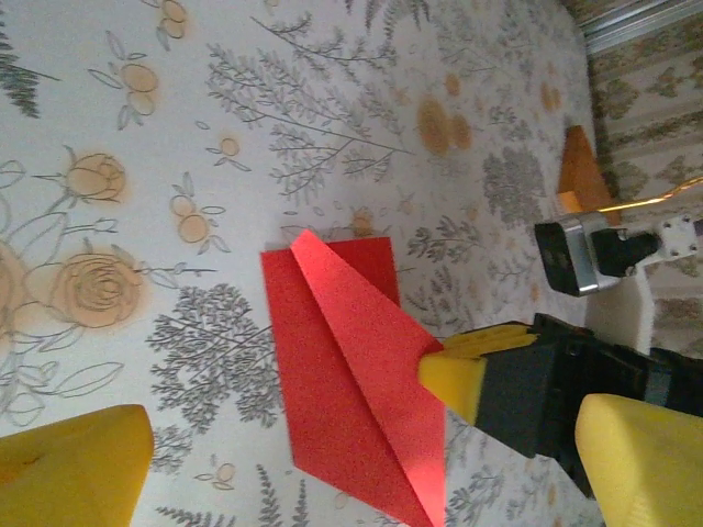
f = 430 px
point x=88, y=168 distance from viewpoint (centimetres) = 15.0
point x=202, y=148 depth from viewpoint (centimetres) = 18.3
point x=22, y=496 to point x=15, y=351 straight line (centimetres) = 9.0
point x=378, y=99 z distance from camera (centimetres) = 27.6
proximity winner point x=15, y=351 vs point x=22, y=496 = point x=22, y=496
